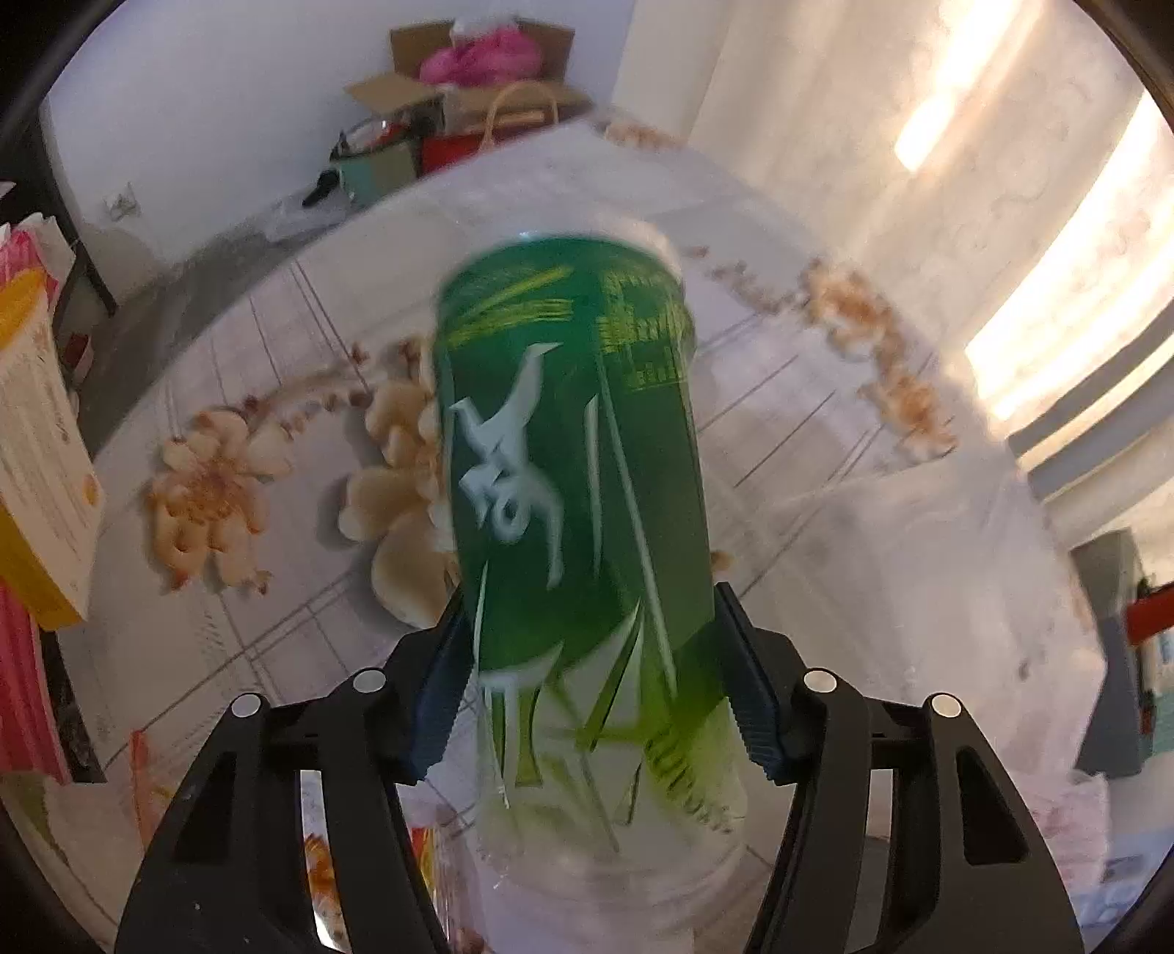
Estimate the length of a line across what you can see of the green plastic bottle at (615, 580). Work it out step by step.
Actual span ≈ 5.3 cm
Opposite edges: (463, 594), (710, 572)
Span in pixels = √((710 - 463)² + (594 - 572)²) = 248 px
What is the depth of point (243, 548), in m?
0.140
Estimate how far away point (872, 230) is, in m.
0.650
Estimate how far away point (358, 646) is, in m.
0.137
